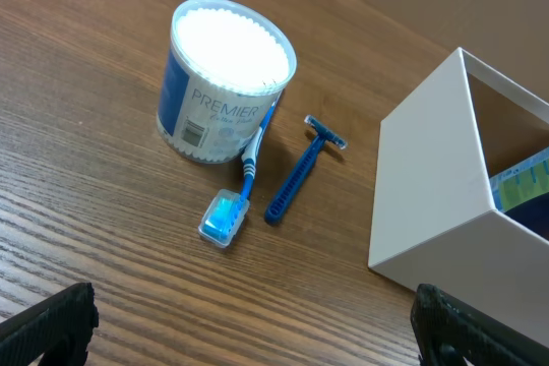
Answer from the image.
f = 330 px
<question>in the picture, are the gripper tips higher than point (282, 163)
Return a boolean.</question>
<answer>False</answer>
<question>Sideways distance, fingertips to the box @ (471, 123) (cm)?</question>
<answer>Right: 14.4cm</answer>
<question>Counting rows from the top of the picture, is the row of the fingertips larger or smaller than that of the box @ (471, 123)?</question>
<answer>Larger</answer>
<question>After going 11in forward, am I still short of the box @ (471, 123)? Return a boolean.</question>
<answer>False</answer>
